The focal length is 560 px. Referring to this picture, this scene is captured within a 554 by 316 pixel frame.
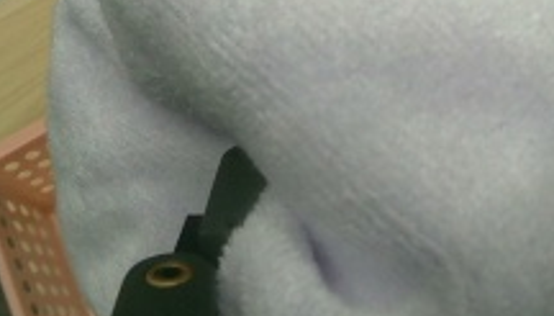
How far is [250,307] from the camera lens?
0.075 metres

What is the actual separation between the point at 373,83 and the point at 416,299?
2.6 centimetres

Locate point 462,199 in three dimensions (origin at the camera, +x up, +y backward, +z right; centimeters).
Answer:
(-0.5, -6.2, 2.1)

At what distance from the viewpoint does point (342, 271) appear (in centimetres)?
7.2

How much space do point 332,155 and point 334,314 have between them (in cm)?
2.0

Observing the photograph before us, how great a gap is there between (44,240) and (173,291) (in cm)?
35.6

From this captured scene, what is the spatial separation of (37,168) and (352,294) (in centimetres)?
35.3

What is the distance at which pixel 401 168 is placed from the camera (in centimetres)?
6.4

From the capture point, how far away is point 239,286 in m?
0.077

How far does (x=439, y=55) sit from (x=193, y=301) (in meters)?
0.042

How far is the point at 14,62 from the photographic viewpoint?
0.468 meters

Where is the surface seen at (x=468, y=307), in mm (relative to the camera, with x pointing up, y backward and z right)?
(-17, -62, 22)

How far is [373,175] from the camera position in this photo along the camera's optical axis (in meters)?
0.066

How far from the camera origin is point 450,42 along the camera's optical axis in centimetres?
6.5

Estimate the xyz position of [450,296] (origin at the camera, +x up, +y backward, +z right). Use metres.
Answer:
(-0.016, -0.063, 0.020)

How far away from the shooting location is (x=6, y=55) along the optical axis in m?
0.471

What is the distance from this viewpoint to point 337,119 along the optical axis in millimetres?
68
